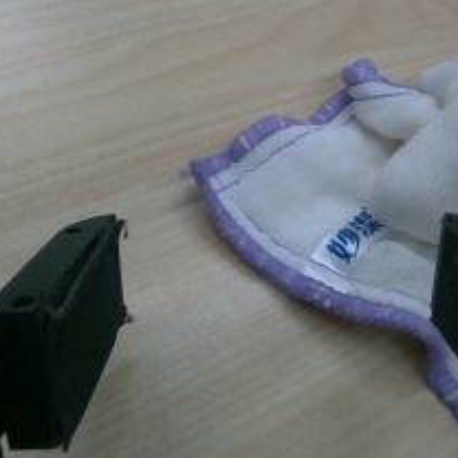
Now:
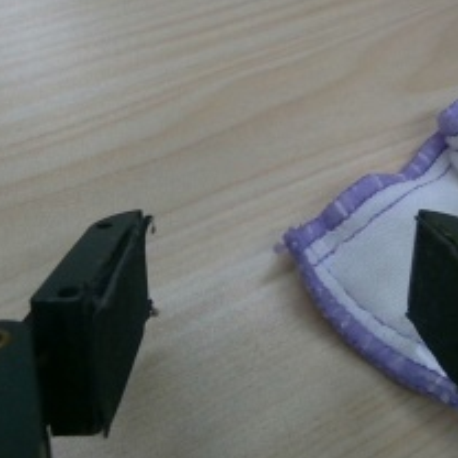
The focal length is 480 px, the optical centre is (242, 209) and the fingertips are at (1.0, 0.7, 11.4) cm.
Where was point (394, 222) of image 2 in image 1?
[294, 156]
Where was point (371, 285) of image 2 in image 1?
[268, 210]
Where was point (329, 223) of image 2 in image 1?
[234, 156]
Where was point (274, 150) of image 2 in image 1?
[191, 96]
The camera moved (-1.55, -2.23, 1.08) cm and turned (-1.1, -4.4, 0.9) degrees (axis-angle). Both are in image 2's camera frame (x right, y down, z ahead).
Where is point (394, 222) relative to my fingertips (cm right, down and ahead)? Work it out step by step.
Match in image 1: (294, 156)
Lens distortion: small
Corrected for the turn = (294, 156) rotated by (1.1, 4.4, -0.9) degrees = (331, 145)
Disparity in y = 145 - 222 = -77 px
Pixels from centre = 145 - 209 = -64 px
Depth = (focal length × move down - pixels from centre × move ahead) / disparity = (480 × (-2.23) - (-64) × 1.08) / (-77) = (-1070.4 - (-69.12)) / (-77) = -1001.28 / (-77) = 13.0 cm
Right of the camera = (x - centre x) × depth / focal length = (394 - 242) × 13.0 / 480 = 4.1 cm
Down from the camera = (y - centre y) × depth / focal length = (222 - 209) × 13.0 / 480 = 0.4 cm
From the fingertips = (right, down, depth) - fingertips = (4.1, 0.4, 13.0) - (1.0, 0.7, 11.4) = (3.1, -0.3, 1.6) cm
Between the fingers? no
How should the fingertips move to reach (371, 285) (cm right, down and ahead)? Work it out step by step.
Match in image 1: (268, 210)
Lens distortion: small
Corrected for the turn = (268, 210) rotated by (1.1, 4.4, -0.9) degrees = (305, 200)
Disparity in y = 200 - 285 = -85 px
Pixels from centre = 200 - 209 = -9 px
Depth = (focal length × move down - pixels from centre × move ahead) / disparity = (480 × (-2.23) - (-9) × 1.08) / (-85) = (-1070.4 - (-9.72)) / (-85) = -1060.68 / (-85) = 12.5 cm
Right of the camera = (x - centre x) × depth / focal length = (371 - 242) × 12.5 / 480 = 3.4 cm
Down from the camera = (y - centre y) × depth / focal length = (285 - 209) × 12.5 / 480 = 2.0 cm
From the fingertips = (right, down, depth) - fingertips = (3.4, 2.0, 12.5) - (1.0, 0.7, 11.4) = (2.4, 1.3, 1.1) cm
Between the fingers? maybe
